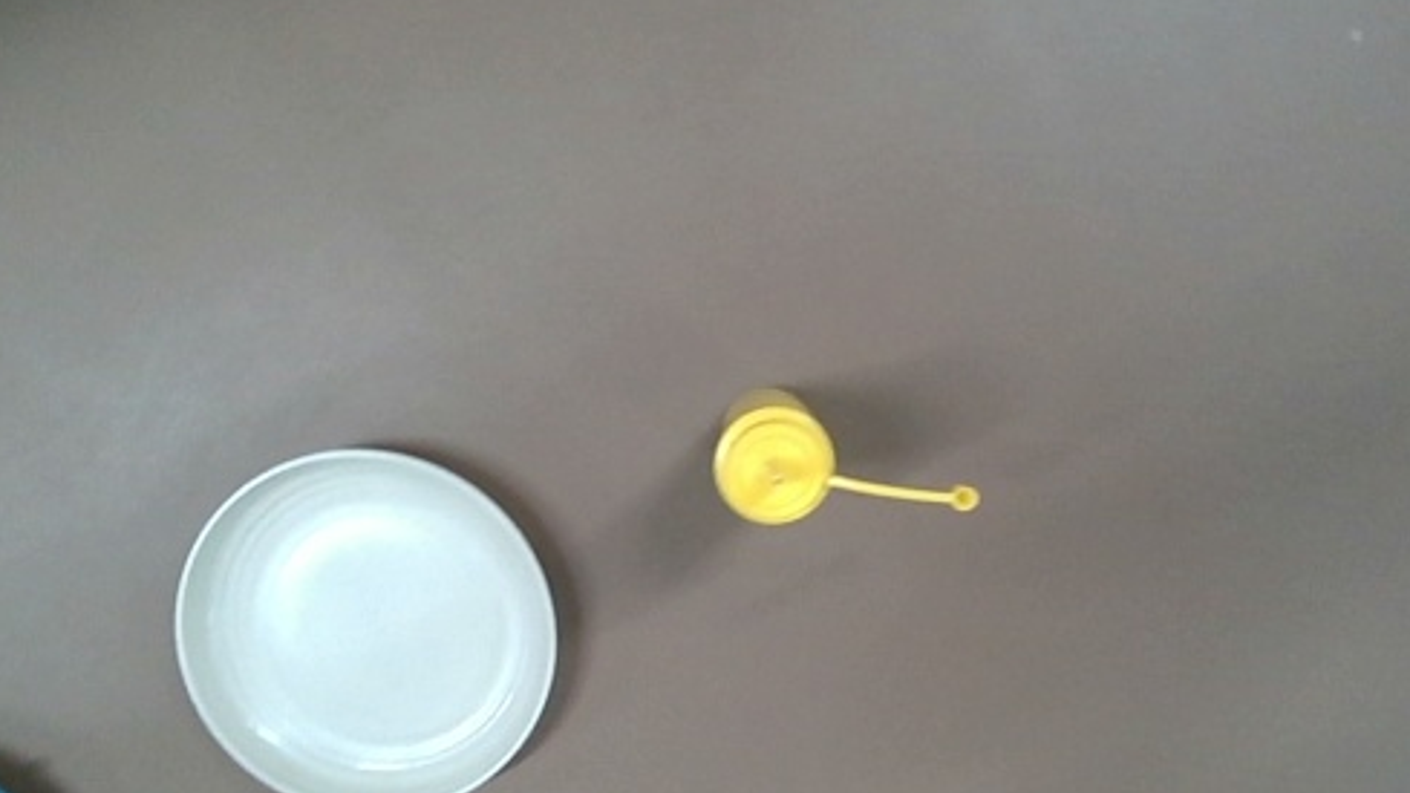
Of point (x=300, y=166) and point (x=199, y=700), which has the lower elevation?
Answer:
Point (x=300, y=166).
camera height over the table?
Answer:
58.6 cm.
